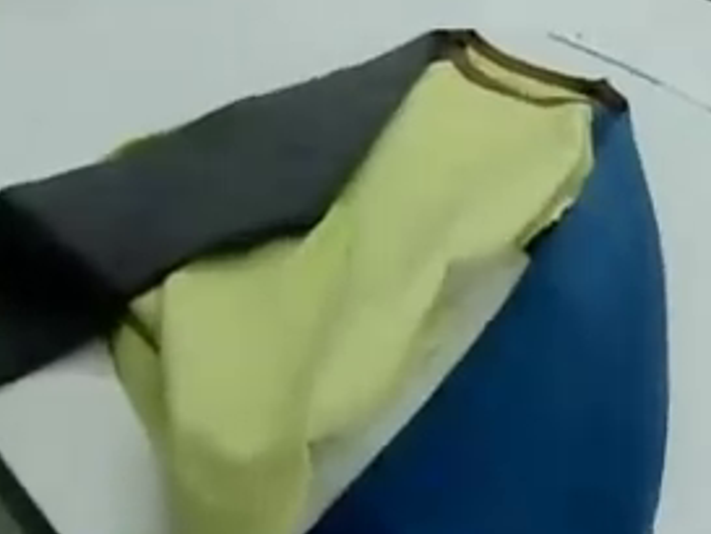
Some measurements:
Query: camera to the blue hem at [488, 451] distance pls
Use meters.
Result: Approximately 0.190 m.
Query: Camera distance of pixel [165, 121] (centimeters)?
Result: Approximately 36.7 cm.
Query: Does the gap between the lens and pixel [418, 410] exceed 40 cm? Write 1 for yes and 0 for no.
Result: 0
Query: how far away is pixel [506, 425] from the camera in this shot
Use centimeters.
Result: Approximately 19.8 cm.
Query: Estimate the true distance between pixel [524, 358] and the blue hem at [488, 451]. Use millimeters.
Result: Approximately 48 mm.
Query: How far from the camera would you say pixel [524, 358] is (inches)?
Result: Approximately 8.7 in.
